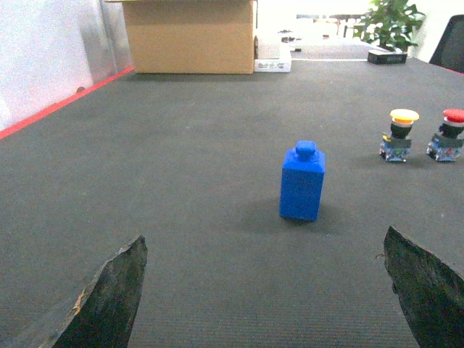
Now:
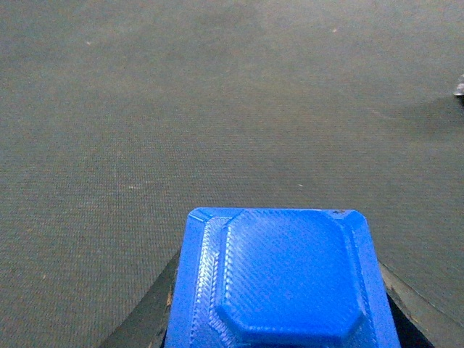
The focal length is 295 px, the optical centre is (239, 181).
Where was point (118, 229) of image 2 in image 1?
[240, 194]
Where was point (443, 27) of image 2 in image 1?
[377, 126]
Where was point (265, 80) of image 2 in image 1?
[289, 146]
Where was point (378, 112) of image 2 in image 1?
[345, 159]
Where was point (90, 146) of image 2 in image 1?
[213, 168]
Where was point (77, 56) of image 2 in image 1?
[185, 133]
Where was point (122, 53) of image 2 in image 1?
[209, 132]
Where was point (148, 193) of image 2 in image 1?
[248, 183]
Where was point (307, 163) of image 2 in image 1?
hidden
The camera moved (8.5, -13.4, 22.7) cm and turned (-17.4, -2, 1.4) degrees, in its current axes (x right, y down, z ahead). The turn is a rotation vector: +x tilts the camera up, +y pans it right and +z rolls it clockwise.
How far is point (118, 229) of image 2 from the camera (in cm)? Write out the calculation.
Match in image 1: (240, 194)
Lens distortion: small
With the camera's turn undone = (240, 194) rotated by (17.4, 2, -1.4) degrees = (250, 102)
Shift in x = 250 - 118 = 132 px
Pixels from centre = 250 - 239 = 11 px
Depth = (focal length · move right - pixels from centre · move ahead) / shift = (295 · 8.5 - 11 · 22.7) / 132 = (2507.5 - 249.7) / 132 = 2257.8 / 132 = 17.1 cm
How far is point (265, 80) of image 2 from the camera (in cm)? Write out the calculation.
Match in image 1: (289, 146)
Lens distortion: small
With the camera's turn undone = (289, 146) rotated by (17.4, 2, -1.4) degrees = (303, 46)
Shift in x = 303 - 265 = 38 px
Pixels from centre = 303 - 239 = 64 px
Depth = (focal length · move right - pixels from centre · move ahead) / shift = (295 · 8.5 - 64 · 22.7) / 38 = (2507.5 - 1452.8) / 38 = 1054.7 / 38 = 27.8 cm
